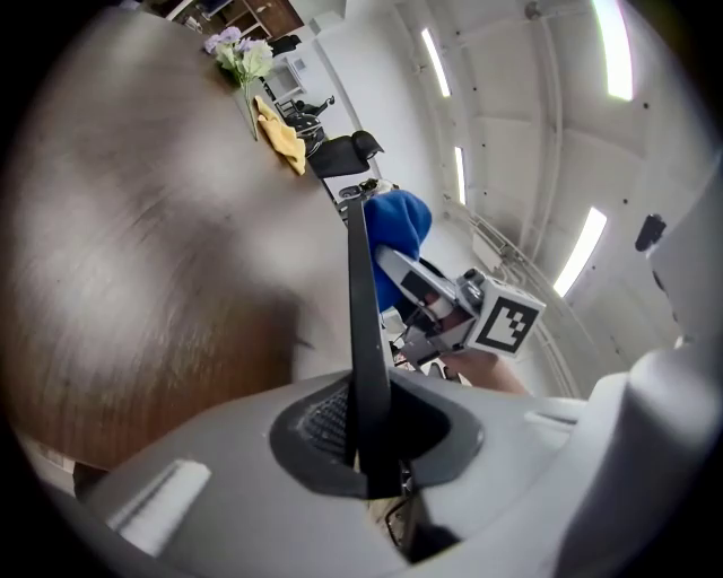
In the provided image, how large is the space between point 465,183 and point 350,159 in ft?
10.637

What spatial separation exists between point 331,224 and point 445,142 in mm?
4448

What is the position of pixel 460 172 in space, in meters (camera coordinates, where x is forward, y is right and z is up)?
(2.801, 1.917, 2.313)

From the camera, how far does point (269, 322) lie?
17.2cm

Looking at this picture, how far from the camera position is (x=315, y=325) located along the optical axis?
0.264 meters

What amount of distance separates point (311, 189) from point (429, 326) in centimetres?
52.4

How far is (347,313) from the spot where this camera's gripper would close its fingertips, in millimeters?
318

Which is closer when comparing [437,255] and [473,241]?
[473,241]

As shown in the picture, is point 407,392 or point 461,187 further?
point 461,187

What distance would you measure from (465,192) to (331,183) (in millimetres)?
3041

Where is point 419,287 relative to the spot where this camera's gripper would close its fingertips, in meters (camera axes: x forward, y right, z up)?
(0.054, 0.046, 0.052)

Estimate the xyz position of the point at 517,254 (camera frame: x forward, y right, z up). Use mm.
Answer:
(2518, 2837, 590)

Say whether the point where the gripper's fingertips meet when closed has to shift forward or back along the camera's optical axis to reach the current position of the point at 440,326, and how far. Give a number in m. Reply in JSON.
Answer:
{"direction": "forward", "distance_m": 0.062}

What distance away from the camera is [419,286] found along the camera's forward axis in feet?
0.538

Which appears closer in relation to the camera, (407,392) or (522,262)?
(407,392)

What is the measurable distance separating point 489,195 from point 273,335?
446.8cm

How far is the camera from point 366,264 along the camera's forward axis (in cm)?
11.2

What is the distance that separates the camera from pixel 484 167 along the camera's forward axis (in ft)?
8.820

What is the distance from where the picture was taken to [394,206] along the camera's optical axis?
16.3 centimetres

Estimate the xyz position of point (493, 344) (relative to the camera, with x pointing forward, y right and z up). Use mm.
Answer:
(138, 124, -57)

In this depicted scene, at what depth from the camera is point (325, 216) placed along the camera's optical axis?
54.4cm

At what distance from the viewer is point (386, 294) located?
18.7cm

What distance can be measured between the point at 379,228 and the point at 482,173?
4295 mm

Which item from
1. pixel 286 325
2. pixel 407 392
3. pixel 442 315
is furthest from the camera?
pixel 286 325

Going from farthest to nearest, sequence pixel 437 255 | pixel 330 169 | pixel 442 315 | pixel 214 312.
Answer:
pixel 437 255
pixel 330 169
pixel 442 315
pixel 214 312

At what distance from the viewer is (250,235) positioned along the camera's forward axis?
18.5cm

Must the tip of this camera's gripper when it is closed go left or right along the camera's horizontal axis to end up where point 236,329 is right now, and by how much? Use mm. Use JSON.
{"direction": "left", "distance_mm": 124}
